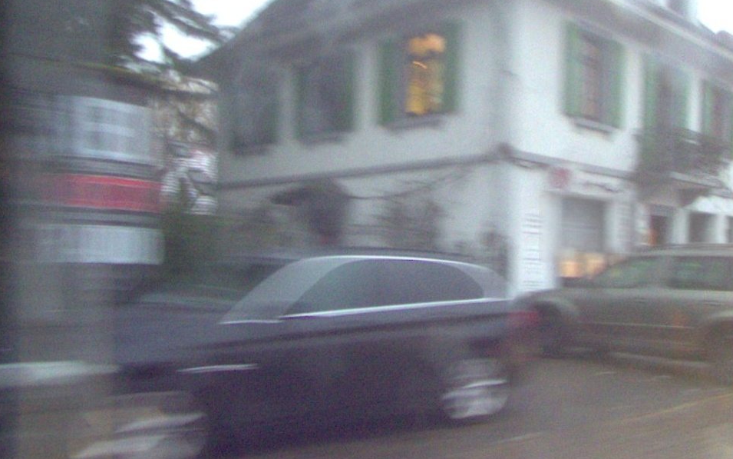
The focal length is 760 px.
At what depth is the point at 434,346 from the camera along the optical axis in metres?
6.05

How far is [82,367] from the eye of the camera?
4362 millimetres

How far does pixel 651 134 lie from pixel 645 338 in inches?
314

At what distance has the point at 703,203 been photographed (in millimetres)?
18538

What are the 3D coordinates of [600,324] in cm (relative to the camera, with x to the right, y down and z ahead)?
(317, 123, 1030)

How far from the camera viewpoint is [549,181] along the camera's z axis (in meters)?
14.1

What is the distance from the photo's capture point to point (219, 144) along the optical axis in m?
20.7

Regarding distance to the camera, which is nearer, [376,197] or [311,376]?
[311,376]

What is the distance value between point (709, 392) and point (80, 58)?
721 centimetres

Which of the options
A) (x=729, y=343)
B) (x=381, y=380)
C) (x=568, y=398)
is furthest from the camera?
(x=729, y=343)

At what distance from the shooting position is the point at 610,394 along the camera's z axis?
7.97 metres

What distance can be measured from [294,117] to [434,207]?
5.10 meters

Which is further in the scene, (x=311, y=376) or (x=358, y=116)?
(x=358, y=116)

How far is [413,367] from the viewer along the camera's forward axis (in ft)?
19.8

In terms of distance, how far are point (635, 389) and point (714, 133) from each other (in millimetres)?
10164

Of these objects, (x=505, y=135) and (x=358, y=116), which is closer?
(x=505, y=135)

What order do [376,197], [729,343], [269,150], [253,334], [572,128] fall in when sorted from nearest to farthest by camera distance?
[253,334] → [729,343] → [572,128] → [376,197] → [269,150]

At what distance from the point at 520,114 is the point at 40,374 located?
1099 centimetres

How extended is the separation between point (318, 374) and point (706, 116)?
53.1ft

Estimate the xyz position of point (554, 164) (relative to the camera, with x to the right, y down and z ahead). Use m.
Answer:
(3.44, -1.13, 14.04)

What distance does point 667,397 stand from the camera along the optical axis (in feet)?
25.8

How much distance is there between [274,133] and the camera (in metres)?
18.7

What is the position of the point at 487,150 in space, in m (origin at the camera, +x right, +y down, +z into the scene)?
(2.17, -1.36, 13.85)
